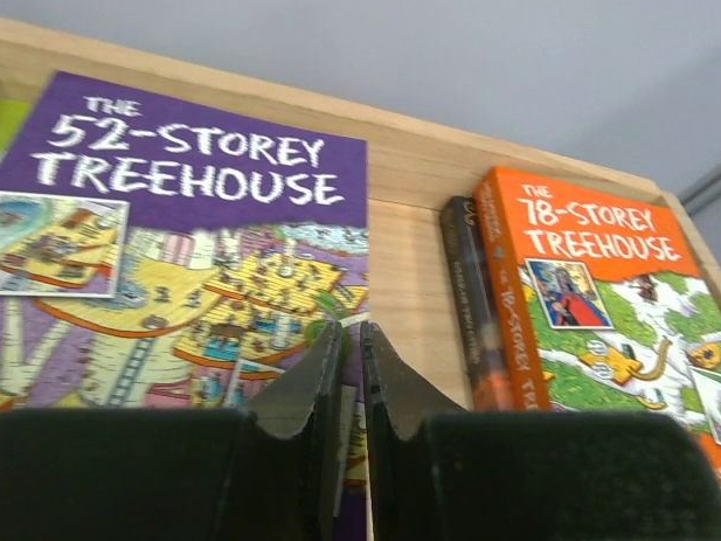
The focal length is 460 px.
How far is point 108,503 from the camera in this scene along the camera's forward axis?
30mm

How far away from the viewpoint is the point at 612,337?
0.213 m

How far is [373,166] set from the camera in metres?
0.249

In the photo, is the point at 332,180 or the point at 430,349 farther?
the point at 430,349

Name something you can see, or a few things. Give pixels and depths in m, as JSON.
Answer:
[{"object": "shelf", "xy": [404, 261], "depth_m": 0.253}]

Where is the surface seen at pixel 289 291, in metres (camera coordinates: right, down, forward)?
(-0.025, 0.007, 0.158)

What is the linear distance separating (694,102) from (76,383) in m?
0.667

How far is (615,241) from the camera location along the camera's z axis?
255 millimetres

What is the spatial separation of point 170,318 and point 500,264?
162mm

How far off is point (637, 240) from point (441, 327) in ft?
0.431

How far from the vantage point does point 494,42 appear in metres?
0.434

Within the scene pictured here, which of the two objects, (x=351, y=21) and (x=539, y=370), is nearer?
(x=539, y=370)

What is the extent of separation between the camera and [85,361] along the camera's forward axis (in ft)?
0.410

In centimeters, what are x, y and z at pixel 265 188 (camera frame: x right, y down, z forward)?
(-3.7, -3.2, 18.1)

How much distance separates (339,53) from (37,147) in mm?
321

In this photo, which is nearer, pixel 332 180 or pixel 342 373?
pixel 342 373

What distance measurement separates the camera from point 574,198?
0.266m

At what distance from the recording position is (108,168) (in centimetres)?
16.3
